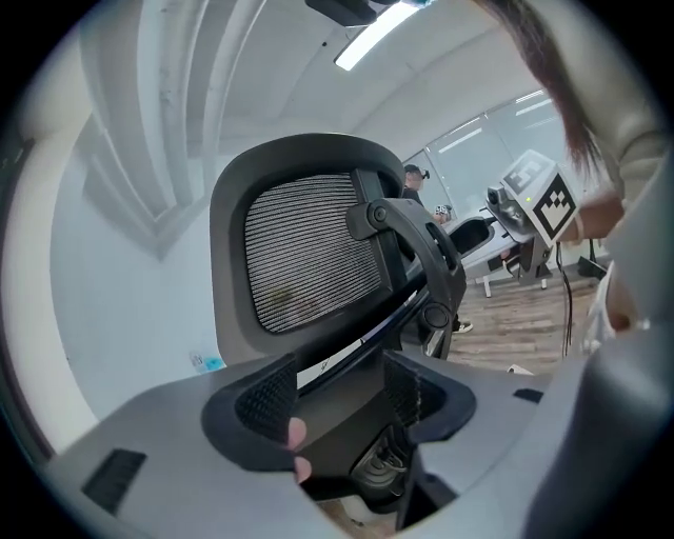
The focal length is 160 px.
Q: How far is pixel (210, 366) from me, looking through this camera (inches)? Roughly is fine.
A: 31 inches or so.
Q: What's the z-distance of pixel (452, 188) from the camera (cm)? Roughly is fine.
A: 198 centimetres from the camera.
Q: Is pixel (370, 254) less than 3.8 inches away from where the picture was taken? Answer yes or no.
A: No
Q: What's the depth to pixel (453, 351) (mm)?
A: Estimated at 1105 millimetres.
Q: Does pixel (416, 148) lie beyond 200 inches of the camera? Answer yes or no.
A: No
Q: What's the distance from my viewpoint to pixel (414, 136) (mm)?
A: 1939 millimetres from the camera.
